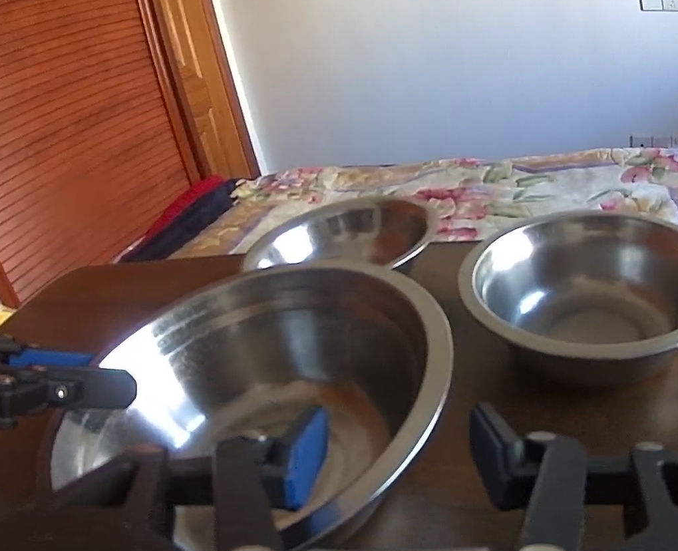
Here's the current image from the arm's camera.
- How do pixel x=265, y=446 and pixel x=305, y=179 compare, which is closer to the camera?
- Pixel x=265, y=446 is nearer the lens.
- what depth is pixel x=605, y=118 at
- Somewhere near 1.71 metres.
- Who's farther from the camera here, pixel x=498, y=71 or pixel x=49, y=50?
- Pixel x=498, y=71 is farther.
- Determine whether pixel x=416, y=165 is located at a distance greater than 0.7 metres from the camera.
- yes
